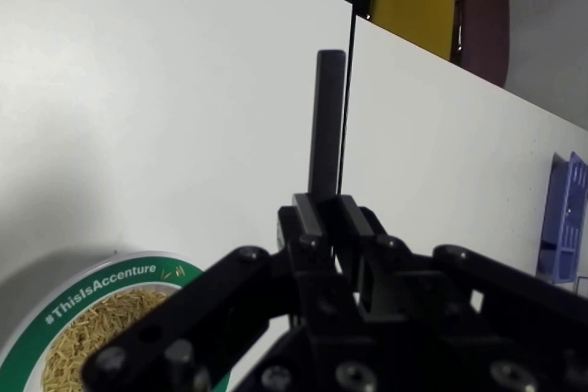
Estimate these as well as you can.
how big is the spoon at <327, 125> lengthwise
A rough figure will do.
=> 2 inches.
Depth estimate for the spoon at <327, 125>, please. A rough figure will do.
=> 6 inches.
